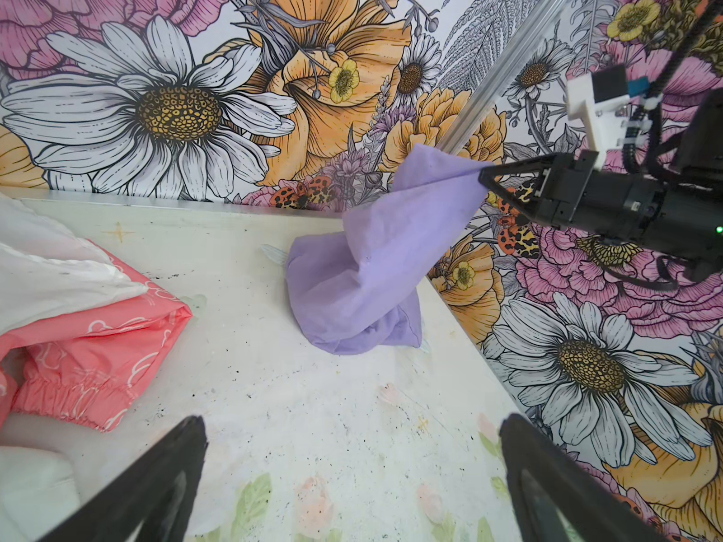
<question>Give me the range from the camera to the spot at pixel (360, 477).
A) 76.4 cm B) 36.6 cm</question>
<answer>B</answer>
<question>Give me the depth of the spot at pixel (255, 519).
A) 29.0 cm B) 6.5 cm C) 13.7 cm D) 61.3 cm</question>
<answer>A</answer>
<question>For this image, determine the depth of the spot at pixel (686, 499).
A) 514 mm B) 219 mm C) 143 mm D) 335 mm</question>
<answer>A</answer>
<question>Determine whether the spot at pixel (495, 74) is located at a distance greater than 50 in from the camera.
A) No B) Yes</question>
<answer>A</answer>
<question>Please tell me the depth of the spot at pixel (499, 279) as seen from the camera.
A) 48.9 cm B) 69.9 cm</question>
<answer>B</answer>
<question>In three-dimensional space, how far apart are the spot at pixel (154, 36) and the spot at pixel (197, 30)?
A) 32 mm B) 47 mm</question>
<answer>B</answer>
